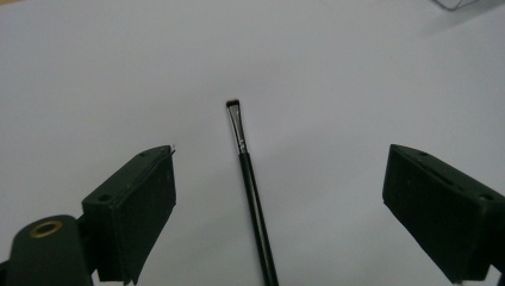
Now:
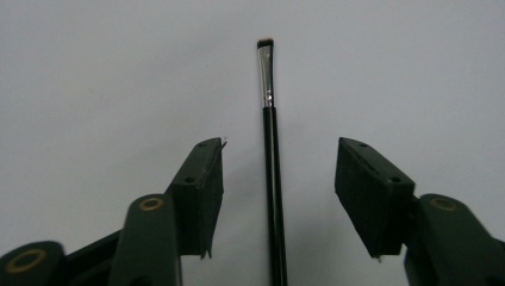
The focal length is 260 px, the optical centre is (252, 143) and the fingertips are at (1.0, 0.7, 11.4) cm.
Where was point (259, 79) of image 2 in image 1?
[231, 131]
